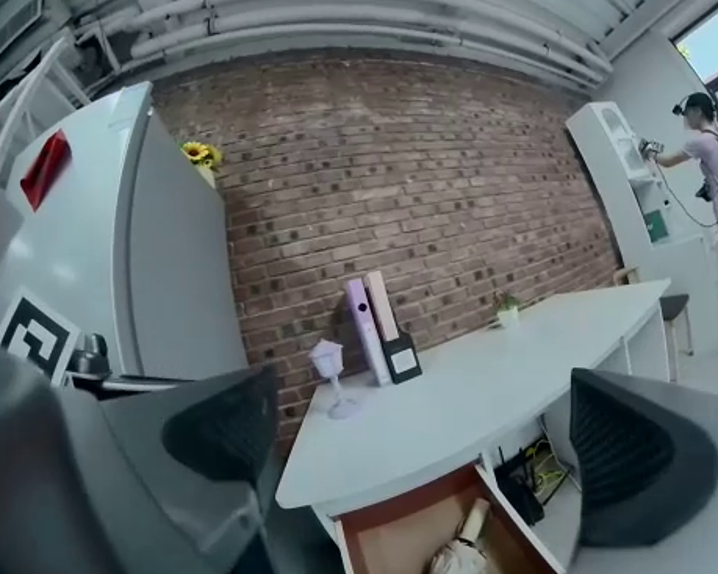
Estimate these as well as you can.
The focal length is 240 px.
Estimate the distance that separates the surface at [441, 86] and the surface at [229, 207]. About 1.421m
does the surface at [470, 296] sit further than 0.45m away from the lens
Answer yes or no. Yes
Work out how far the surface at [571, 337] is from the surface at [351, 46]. About 1.974m
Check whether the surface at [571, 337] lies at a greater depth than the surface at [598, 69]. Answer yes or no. No
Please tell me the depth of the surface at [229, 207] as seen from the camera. About 0.955m
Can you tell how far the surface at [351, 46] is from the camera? About 1.123m
